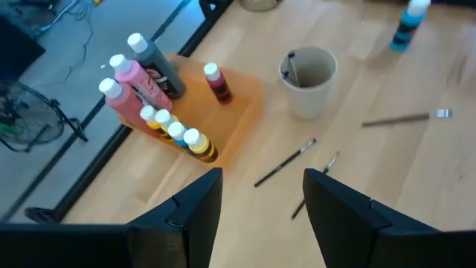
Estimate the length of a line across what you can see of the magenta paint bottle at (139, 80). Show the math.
True span ≈ 15.9 cm
Endpoints: (110, 58), (172, 105)
Apparent span = √((172 − 110)² + (105 − 58)²) = 78 px
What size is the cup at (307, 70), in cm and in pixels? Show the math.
True span ≈ 11.8 cm
Endpoints: (293, 113), (315, 47)
Apparent span = √((315 − 293)² + (113 − 47)²) = 70 px
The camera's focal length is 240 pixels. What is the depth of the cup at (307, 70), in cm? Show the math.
Depth = focal length × true span / apparent span = 240 × 11.8 / 70 = 40.5 cm
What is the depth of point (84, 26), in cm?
235.9
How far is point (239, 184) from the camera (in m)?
0.44
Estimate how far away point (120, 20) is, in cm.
225.8
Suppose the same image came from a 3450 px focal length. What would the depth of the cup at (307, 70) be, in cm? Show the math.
Depth = focal length × true span / apparent span = 3450 × 11.8 / 70 = 581.6 cm
